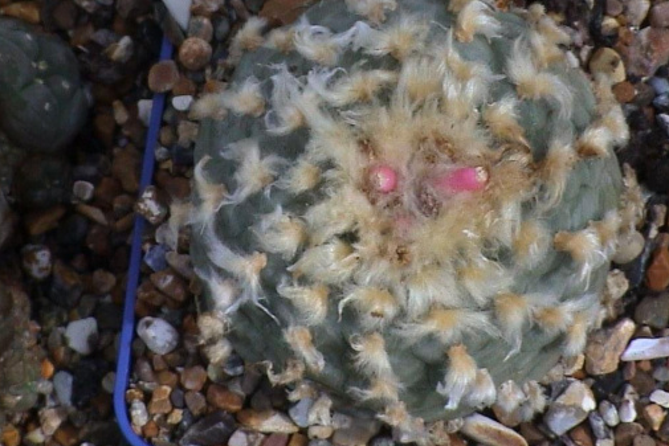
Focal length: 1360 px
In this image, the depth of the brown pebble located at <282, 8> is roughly 27.1 centimeters.
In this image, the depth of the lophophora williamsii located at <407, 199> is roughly 19.5 centimeters.
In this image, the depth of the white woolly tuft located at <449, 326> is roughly 19.8 centimeters.
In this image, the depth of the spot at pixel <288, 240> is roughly 19.8 centimeters.
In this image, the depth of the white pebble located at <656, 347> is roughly 26.3 centimeters.
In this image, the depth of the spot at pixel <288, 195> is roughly 20.3 centimeters.
